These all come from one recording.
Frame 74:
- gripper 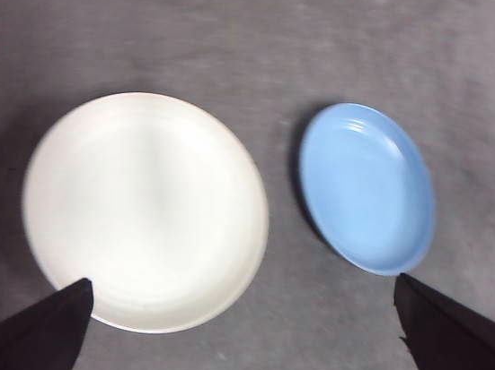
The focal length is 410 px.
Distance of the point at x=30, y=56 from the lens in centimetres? 34.4 cm
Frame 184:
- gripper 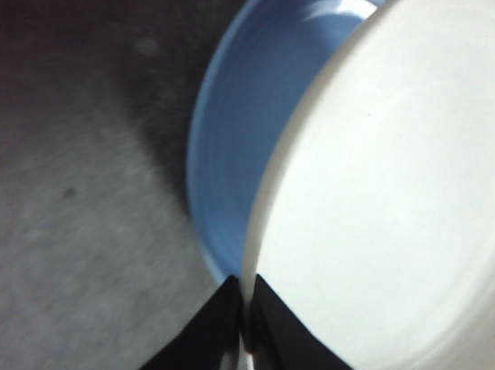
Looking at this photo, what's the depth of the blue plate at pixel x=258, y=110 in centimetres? 19.8 cm
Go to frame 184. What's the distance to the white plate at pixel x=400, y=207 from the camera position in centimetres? 16.7 cm
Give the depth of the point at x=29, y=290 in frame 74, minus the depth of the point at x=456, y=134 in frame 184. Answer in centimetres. 13.3 cm
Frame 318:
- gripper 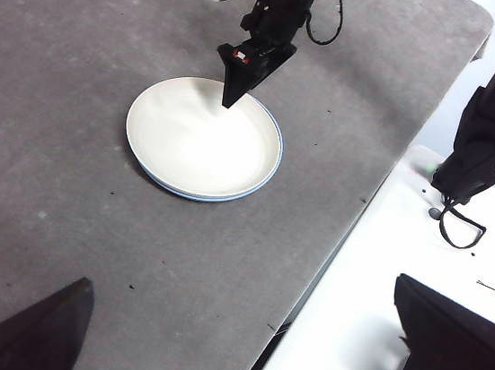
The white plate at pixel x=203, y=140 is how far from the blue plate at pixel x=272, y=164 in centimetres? 10.2 cm
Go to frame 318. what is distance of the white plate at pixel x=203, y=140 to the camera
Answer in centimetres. 55.9 cm
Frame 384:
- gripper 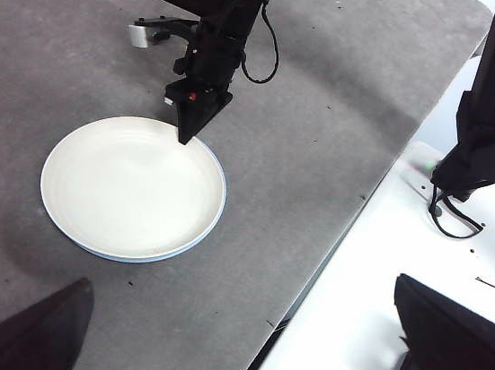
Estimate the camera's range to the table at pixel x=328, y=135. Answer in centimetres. 60.6 cm
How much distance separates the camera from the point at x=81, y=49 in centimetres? 61.2 cm
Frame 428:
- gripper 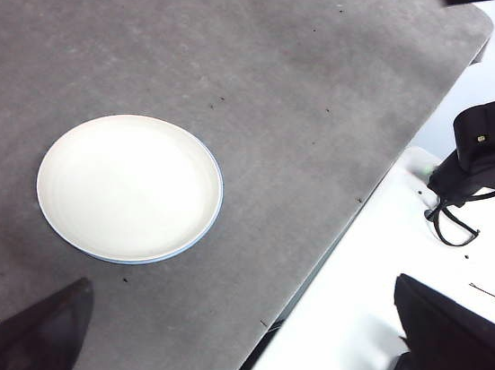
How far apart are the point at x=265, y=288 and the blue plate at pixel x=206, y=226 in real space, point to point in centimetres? 10.0 cm
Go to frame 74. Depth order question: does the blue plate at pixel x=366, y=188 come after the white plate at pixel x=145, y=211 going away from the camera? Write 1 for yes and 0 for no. 1
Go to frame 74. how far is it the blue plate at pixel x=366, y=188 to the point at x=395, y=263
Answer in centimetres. 9.2 cm
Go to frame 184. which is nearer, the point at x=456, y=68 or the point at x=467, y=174 the point at x=456, y=68
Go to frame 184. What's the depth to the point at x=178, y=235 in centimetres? 20.2 cm
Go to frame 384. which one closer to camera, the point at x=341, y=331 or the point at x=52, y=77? the point at x=341, y=331
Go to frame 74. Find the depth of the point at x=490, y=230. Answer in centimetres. 60.1 cm
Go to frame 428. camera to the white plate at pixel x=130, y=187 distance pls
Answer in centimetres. 50.1 cm
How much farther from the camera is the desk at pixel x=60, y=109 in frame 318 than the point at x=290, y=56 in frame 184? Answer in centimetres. 35.4 cm
